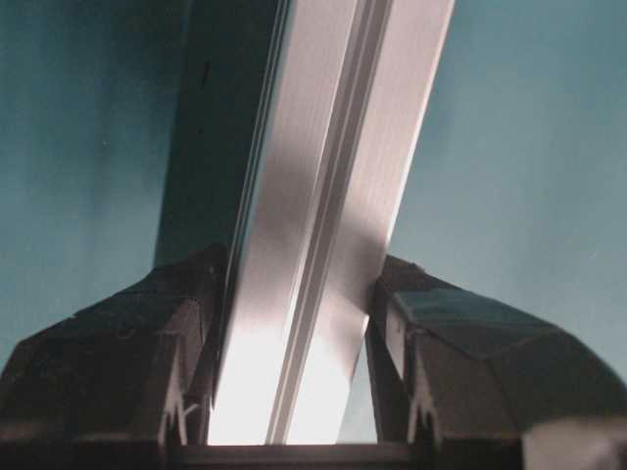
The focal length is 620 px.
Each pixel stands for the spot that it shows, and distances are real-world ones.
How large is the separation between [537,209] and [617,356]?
61mm

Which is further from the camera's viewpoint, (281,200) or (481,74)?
(481,74)

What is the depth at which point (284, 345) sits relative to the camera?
0.423 ft

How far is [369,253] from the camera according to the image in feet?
0.409

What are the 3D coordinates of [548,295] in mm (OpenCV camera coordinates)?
(76, 20, 193)

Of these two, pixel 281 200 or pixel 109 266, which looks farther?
pixel 109 266

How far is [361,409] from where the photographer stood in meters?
0.204

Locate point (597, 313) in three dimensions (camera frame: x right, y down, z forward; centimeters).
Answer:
(9.3, 2.6, 19.5)

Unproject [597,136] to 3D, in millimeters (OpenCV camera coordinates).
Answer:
(83, -27, 175)

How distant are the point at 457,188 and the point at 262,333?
81mm

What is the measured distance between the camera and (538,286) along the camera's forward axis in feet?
0.629

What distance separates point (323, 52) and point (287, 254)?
39 millimetres

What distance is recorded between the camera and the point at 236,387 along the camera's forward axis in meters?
0.129

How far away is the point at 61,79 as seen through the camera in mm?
161

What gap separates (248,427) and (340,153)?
6.1 centimetres

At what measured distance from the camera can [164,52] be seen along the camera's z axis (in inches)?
6.29

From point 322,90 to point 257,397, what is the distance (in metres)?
0.064

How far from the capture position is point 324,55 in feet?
0.369

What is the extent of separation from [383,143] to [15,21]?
3.97 inches

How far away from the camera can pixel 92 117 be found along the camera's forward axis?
0.542ft
